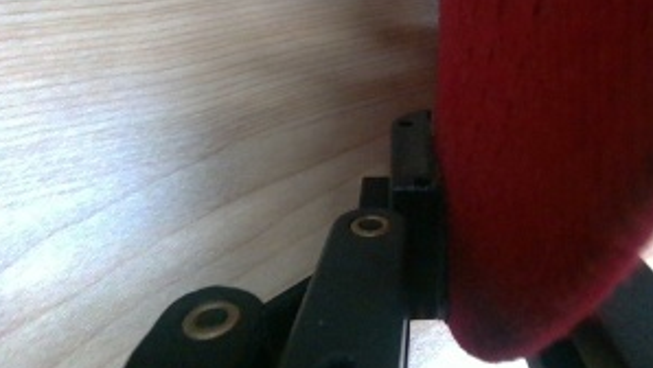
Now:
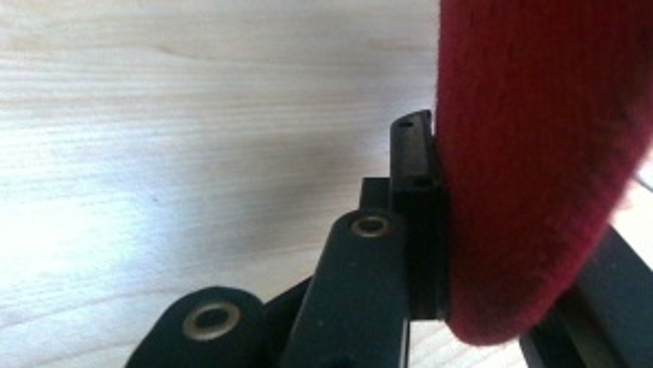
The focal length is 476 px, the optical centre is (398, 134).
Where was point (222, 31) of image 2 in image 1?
out of view
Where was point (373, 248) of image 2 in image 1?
on the gripper
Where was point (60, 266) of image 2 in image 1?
out of view
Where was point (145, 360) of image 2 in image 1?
on the gripper
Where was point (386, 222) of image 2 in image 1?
on the gripper
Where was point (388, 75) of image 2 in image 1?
out of view
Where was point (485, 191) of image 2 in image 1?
on the gripper
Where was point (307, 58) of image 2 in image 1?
out of view
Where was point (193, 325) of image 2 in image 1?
on the gripper
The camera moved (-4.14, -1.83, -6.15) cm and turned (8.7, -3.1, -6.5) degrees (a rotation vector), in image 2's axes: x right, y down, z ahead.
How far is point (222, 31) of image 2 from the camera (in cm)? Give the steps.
In image 1: out of view, so can't triangulate
Depth by eye ≈ 20.2 cm
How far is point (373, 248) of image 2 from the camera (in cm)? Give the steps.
In image 1: it moves with the camera, so can't triangulate
Depth by eye ≈ 7.0 cm
